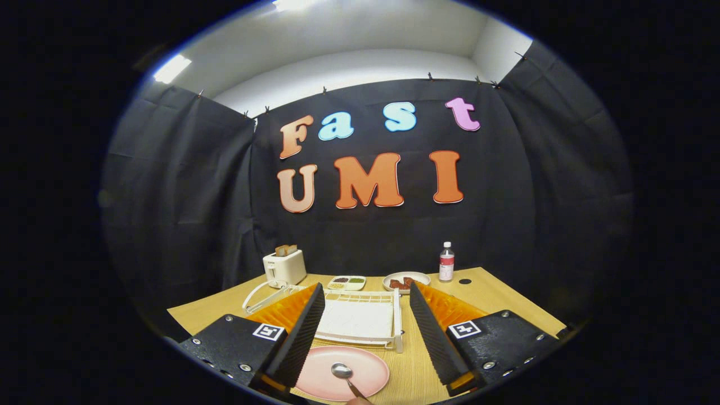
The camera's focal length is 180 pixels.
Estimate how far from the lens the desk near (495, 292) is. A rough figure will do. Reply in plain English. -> Close to 43 centimetres.
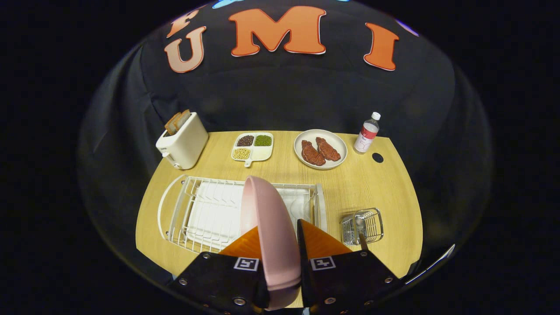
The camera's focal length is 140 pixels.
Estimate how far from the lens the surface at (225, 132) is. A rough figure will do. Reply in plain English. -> Close to 57 centimetres.
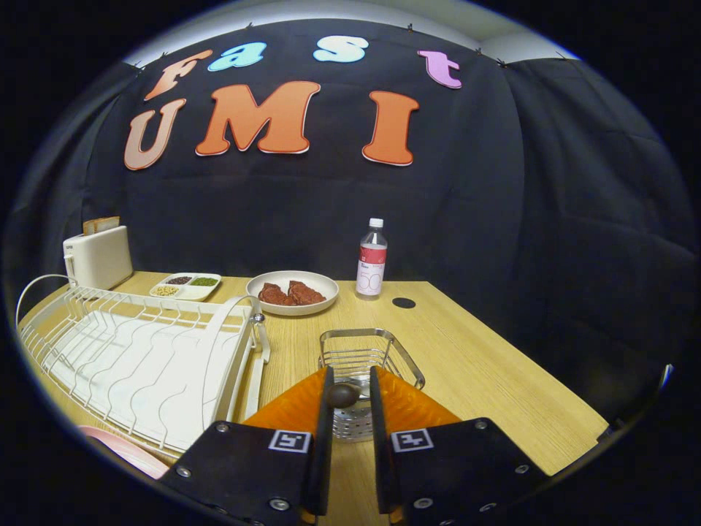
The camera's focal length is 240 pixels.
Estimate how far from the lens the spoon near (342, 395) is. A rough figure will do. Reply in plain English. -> Close to 10 centimetres.
